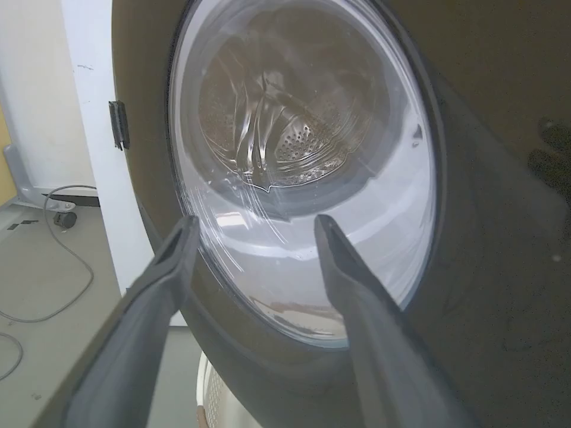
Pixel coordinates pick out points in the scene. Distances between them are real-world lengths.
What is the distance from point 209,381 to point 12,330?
0.522m

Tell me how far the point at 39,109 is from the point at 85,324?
693 mm

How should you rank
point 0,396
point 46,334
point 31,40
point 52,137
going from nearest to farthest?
point 0,396 < point 46,334 < point 31,40 < point 52,137

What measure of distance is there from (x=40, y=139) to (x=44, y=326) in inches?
24.77

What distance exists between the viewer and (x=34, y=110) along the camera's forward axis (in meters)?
0.826

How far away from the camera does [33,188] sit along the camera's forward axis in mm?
922

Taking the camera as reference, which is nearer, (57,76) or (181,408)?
(181,408)

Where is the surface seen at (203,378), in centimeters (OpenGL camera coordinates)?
(-11.6, -23.2, -40.3)

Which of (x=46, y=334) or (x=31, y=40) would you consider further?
(x=31, y=40)

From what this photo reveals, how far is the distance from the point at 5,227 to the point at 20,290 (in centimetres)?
35.5

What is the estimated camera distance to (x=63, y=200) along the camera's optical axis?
38.61 inches

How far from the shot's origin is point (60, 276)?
73.3 cm

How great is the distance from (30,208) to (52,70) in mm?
492

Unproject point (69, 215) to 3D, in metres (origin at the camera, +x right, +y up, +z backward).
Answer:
(-0.725, -0.006, -0.910)

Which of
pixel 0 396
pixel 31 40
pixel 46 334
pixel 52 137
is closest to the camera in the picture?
pixel 0 396

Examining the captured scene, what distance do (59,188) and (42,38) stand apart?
493mm

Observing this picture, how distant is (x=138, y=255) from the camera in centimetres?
51.2

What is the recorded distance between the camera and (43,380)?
20.21 inches

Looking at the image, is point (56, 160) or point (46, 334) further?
point (56, 160)

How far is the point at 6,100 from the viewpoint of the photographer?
79.8 cm

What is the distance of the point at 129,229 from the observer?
48.1cm

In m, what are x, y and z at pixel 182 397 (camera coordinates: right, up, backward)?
(-0.192, -0.343, -0.529)

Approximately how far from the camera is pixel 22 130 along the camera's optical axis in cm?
85.3
